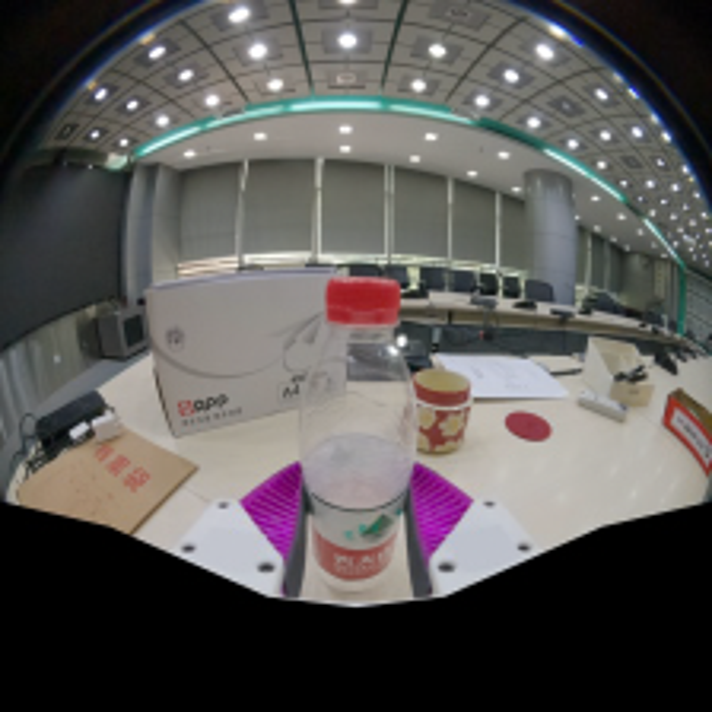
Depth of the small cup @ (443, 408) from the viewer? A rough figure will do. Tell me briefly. About 319 mm from the camera.
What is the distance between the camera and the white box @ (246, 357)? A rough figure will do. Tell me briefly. That's 378 mm.
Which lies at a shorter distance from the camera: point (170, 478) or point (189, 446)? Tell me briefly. The nearer one is point (170, 478).
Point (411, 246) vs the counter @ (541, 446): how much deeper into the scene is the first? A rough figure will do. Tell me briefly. About 4754 mm further away.
